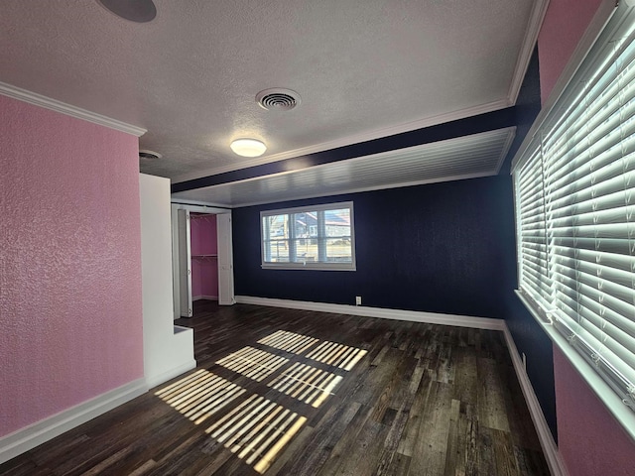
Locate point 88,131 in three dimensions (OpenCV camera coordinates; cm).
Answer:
(-185, -86, 229)

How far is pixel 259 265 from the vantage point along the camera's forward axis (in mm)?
6277

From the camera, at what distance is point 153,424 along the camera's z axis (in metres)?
2.07

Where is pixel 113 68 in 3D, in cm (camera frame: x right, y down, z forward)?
(-127, -105, 175)

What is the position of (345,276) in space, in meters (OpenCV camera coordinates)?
(0.53, 0.71, 5.25)

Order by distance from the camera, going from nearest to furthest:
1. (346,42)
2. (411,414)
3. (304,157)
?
1. (346,42)
2. (411,414)
3. (304,157)

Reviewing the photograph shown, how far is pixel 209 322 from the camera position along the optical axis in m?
4.84

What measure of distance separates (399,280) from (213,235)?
4.73 m

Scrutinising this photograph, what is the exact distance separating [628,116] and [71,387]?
10.9 ft

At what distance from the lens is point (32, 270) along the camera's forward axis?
1959 millimetres

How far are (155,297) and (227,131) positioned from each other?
5.81 feet

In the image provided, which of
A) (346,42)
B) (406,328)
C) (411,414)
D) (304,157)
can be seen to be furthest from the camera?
(406,328)

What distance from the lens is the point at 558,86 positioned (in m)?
1.15

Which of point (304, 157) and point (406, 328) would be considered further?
point (406, 328)

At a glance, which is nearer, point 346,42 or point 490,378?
point 346,42

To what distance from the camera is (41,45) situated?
5.05 feet

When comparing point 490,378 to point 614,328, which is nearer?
point 614,328

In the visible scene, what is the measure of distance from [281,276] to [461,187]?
3.76m

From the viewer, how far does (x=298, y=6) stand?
134cm

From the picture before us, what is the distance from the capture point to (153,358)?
2688 millimetres

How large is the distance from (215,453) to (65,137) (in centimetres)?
251

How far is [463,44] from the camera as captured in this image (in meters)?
1.64

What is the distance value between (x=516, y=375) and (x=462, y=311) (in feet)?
5.43
